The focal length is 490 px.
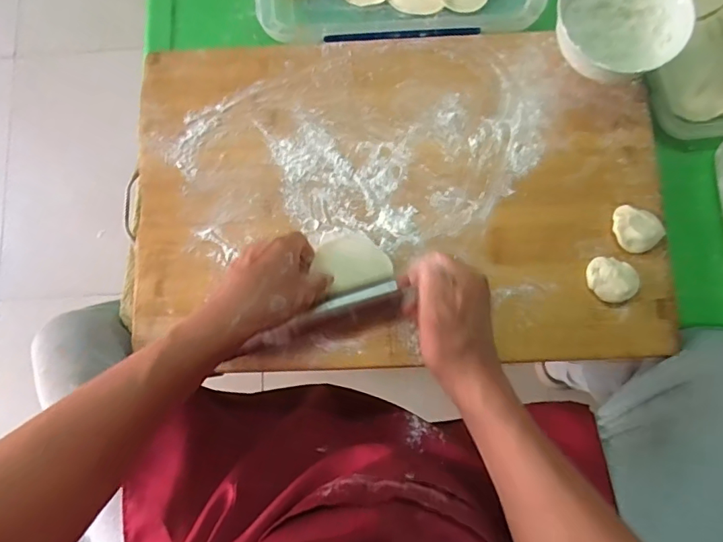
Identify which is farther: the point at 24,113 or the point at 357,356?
the point at 24,113

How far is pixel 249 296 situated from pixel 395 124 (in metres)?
0.278

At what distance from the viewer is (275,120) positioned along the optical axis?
0.566 meters

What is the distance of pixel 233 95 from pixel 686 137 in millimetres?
532

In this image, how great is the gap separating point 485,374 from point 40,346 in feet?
1.500

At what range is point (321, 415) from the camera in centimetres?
61.8

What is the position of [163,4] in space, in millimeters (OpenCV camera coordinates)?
(-251, -339, 621)

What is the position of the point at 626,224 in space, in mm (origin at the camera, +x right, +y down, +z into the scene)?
(284, -50, 524)

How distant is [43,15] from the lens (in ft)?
3.830

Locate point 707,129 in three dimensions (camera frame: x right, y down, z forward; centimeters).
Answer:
(40.3, -16.5, 56.9)

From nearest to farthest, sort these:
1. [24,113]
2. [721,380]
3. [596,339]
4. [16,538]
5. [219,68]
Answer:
[16,538] < [721,380] < [596,339] < [219,68] < [24,113]

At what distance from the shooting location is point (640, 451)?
454 millimetres

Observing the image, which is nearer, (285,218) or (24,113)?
(285,218)

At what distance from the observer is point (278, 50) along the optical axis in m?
0.578

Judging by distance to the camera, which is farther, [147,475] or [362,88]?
[362,88]

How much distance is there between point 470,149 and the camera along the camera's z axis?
55.7cm

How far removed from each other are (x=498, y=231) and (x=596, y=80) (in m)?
0.212

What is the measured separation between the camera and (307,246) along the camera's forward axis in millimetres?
510

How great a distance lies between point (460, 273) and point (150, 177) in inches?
14.79

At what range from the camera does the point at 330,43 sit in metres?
0.579

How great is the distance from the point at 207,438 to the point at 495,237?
0.372 metres

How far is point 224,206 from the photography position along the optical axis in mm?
551

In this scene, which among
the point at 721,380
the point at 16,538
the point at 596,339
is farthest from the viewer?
the point at 596,339
